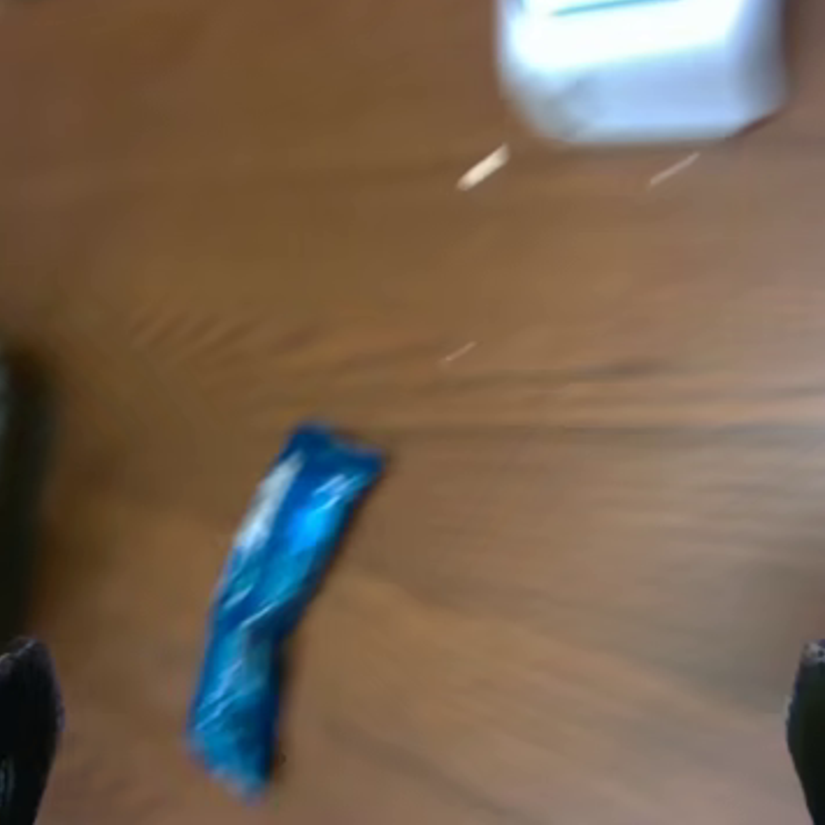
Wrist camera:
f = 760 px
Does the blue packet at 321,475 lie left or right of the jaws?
It's left for the blue packet at 321,475.
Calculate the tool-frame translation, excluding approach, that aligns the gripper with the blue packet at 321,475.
Move 49 millimetres left and 112 millimetres down.
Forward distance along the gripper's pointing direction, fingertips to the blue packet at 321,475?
The blue packet at 321,475 is 245 millimetres ahead.
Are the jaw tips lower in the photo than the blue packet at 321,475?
Yes.
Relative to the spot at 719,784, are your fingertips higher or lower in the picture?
In the picture, the fingertips appear higher than the spot at 719,784.
